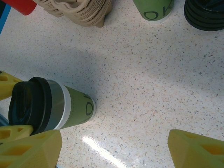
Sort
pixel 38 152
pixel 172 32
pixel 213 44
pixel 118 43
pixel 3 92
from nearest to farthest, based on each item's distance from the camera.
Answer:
pixel 38 152, pixel 3 92, pixel 213 44, pixel 172 32, pixel 118 43

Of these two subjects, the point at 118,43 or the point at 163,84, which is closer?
the point at 163,84

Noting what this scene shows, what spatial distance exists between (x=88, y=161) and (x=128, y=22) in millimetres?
317

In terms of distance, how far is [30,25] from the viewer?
0.473 meters

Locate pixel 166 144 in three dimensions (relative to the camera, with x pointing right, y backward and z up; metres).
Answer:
(0.092, -0.233, -0.102)

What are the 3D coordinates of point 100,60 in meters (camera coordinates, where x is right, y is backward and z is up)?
(-0.027, -0.322, 0.058)

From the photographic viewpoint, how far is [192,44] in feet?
0.807

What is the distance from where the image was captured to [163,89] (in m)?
0.252

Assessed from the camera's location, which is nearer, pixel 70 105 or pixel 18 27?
pixel 70 105

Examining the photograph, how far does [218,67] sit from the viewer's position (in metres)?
0.223

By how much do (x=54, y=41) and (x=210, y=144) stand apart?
0.433 m

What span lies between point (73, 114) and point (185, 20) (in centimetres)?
26.6

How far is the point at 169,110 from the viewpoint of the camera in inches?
9.50

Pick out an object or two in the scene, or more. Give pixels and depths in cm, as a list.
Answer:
- takeout coffee (75,107): 21.9 cm

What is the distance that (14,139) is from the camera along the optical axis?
153 millimetres

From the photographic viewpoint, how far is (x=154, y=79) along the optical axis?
0.860 ft

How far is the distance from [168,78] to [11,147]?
0.800 ft

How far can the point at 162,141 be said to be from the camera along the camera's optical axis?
23.7cm
